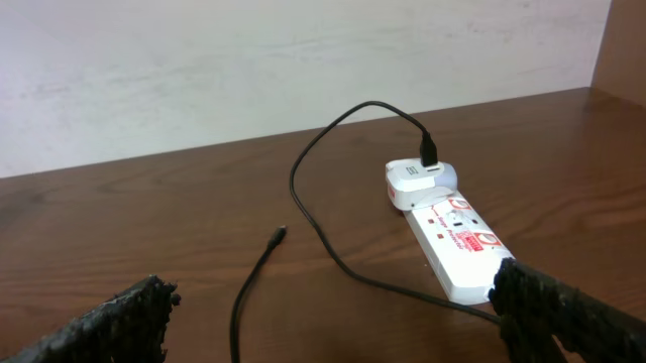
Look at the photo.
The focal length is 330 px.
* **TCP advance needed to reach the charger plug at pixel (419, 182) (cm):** 22.7
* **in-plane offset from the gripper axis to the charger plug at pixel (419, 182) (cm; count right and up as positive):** (+9.8, -6.7)
